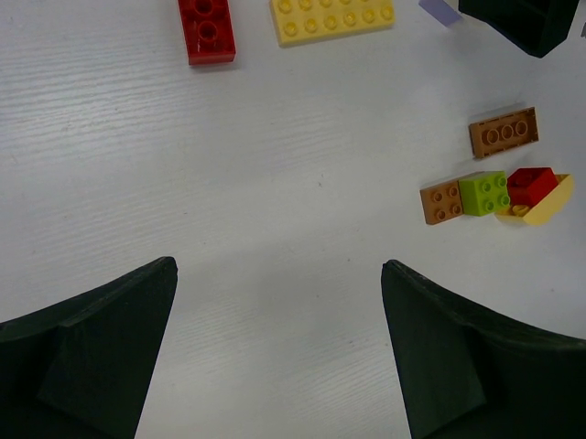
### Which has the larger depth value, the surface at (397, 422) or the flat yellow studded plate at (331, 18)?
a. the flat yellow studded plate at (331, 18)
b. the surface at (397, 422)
b

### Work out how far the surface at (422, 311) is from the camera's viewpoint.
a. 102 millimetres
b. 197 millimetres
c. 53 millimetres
a

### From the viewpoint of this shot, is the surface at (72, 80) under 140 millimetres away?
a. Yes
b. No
b

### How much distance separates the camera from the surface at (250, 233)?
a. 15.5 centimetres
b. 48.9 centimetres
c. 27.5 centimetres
c

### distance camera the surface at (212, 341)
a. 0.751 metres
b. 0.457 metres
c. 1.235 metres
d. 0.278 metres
d

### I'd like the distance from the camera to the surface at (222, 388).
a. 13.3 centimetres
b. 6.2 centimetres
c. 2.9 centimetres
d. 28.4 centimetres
d

